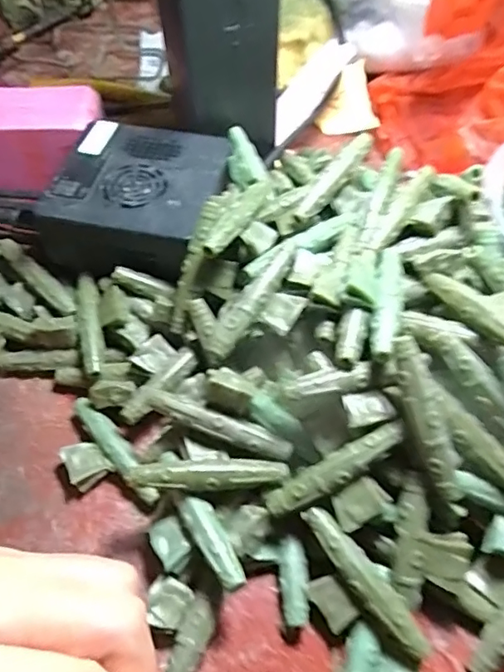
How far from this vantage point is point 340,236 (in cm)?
24.2

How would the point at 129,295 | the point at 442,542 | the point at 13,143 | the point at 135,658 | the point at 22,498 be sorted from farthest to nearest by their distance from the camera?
the point at 13,143, the point at 129,295, the point at 22,498, the point at 442,542, the point at 135,658

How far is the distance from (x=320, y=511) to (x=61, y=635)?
89mm

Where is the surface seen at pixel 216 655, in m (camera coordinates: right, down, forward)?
(-0.012, 0.110, 0.195)

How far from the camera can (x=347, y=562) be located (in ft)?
0.62

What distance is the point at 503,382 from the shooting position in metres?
0.20

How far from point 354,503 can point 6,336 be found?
0.556ft

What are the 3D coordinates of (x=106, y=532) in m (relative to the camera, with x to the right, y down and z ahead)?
(-0.056, 0.076, 0.220)

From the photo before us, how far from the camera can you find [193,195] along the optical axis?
0.26m

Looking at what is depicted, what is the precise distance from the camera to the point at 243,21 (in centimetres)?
25.3

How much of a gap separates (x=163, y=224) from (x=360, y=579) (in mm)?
160

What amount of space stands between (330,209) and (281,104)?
16.2cm

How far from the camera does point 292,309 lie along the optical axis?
0.22 m

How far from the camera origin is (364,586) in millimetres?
187

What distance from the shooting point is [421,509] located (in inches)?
7.65

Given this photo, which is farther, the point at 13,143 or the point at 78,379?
the point at 13,143

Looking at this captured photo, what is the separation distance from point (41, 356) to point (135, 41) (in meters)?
0.28

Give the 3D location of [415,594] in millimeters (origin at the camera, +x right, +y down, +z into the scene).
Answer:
(56, 88, 192)

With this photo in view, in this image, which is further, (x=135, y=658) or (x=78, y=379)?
(x=78, y=379)

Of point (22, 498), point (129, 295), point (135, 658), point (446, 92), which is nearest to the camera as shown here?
point (135, 658)

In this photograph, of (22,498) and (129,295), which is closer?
(22,498)

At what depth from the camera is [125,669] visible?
162 mm

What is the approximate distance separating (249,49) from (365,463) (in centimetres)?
20.0
